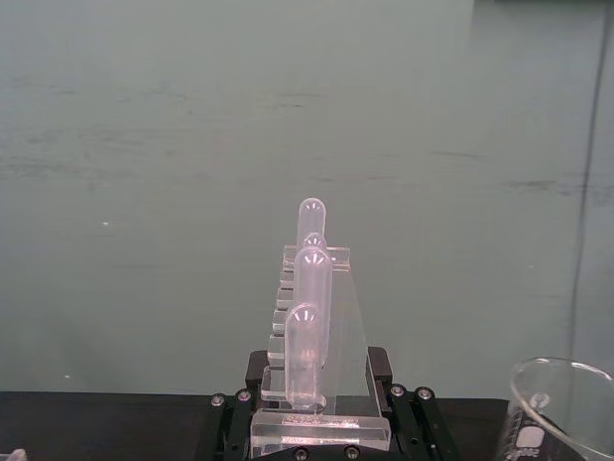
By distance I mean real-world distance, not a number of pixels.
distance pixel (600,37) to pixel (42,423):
915 millimeters.
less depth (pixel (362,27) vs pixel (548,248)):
Pixel (362,27).
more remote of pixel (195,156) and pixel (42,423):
Pixel (195,156).
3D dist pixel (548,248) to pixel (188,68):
739 millimeters.
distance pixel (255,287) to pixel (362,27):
504 millimeters.
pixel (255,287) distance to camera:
782 millimeters.
